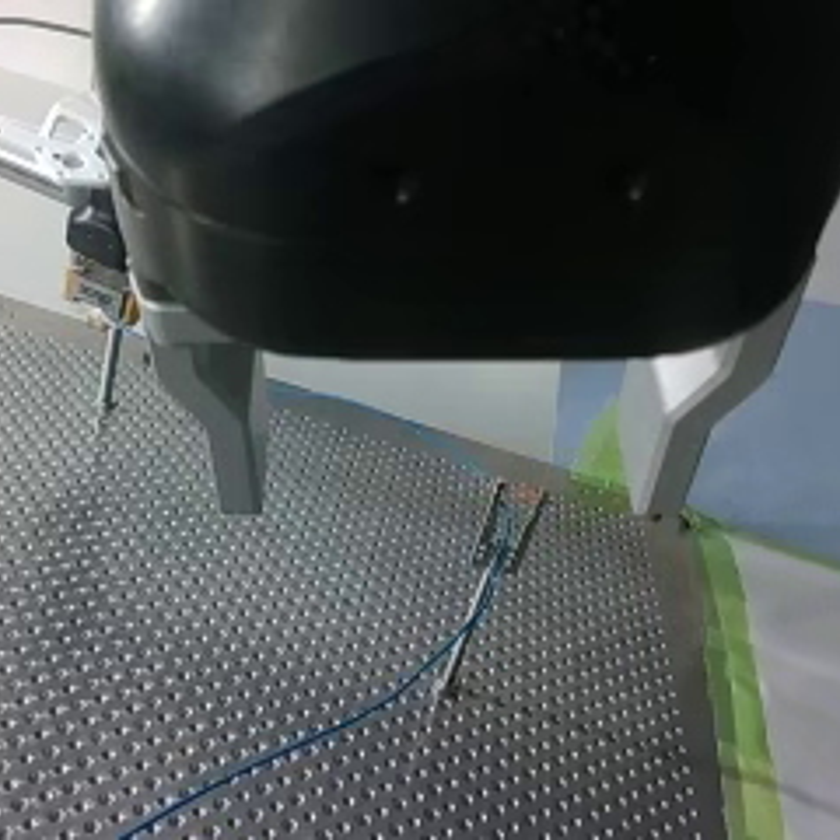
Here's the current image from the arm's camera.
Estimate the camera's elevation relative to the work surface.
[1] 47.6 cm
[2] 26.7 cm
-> 1
